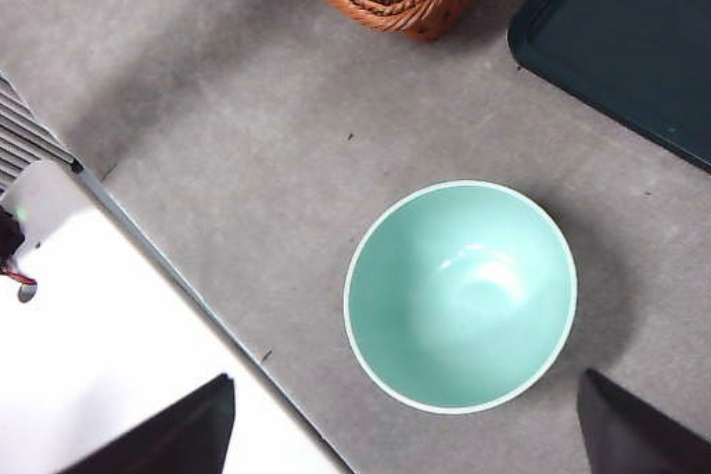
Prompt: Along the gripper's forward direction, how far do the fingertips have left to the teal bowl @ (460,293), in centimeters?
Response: ~22.7 centimeters

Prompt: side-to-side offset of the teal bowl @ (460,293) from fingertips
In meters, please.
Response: right 0.032 meters

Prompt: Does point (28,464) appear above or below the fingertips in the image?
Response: below

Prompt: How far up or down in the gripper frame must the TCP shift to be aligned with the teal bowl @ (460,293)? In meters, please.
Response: down 0.089 meters

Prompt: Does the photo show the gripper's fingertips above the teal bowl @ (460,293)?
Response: no

